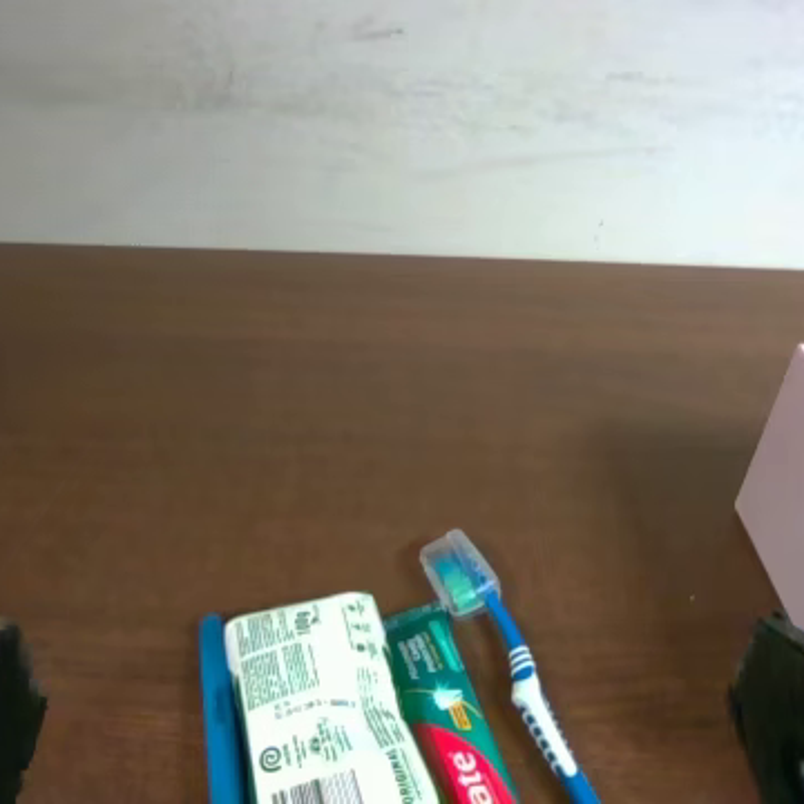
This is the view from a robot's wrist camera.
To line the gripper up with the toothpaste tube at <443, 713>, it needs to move 1.8 cm to the right.
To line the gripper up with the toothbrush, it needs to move 2.8 cm to the right.
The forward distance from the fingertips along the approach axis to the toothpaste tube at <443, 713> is 10.4 cm.
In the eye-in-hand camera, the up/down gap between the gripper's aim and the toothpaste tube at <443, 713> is 13.1 cm down.
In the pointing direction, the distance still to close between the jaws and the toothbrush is 17.3 cm.
